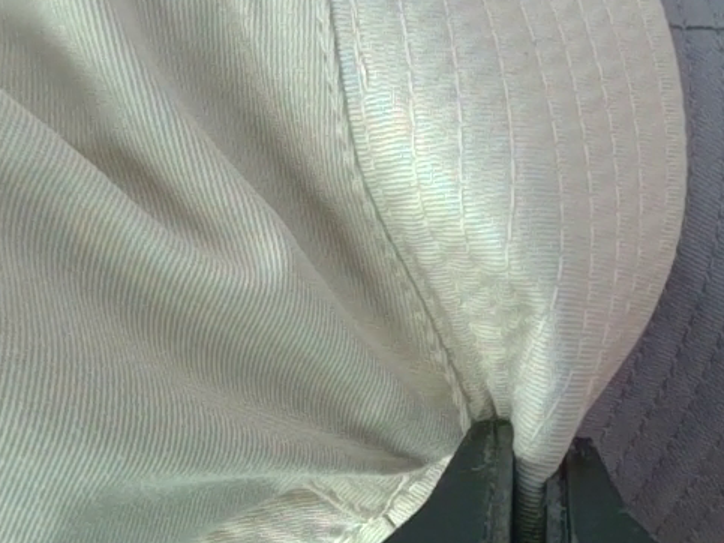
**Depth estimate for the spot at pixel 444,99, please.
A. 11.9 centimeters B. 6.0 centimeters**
A.

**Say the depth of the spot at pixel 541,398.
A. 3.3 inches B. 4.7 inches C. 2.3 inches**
B.

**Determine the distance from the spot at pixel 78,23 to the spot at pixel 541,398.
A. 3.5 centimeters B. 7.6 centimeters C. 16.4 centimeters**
B.

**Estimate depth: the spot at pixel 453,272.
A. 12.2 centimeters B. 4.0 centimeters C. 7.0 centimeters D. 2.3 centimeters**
A.

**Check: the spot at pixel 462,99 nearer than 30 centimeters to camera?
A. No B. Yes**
B.

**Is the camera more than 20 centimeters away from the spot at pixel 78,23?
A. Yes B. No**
B.

